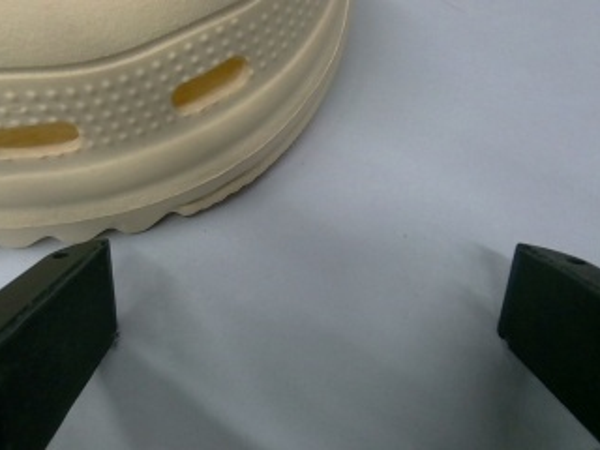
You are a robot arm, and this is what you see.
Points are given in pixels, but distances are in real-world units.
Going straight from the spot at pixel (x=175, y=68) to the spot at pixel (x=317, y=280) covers 6.2 centimeters.
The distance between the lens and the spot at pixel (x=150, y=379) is 9.5 centimeters.
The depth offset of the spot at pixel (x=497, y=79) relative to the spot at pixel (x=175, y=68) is 6.7 centimeters.
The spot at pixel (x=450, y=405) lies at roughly 9.9 centimeters from the camera.
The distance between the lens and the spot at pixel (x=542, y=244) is 11.9 centimeters.
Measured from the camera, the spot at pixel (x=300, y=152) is 12.6 centimeters away.
